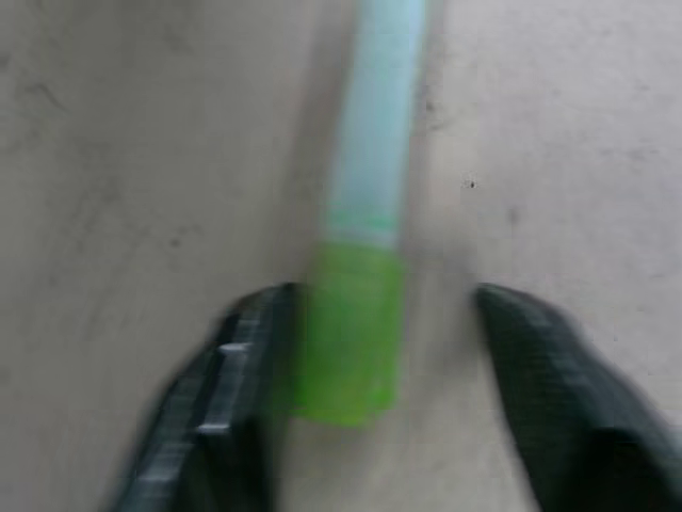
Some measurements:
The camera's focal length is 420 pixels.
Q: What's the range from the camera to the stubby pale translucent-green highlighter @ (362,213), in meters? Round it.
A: 0.10 meters
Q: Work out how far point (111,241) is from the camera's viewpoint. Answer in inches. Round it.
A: 4 inches
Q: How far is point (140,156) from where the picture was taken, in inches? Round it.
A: 4 inches
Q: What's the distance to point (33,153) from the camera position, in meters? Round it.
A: 0.11 meters
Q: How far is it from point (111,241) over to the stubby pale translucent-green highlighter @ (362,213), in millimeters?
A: 63 millimeters
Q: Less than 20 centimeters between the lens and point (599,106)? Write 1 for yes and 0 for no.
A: 1
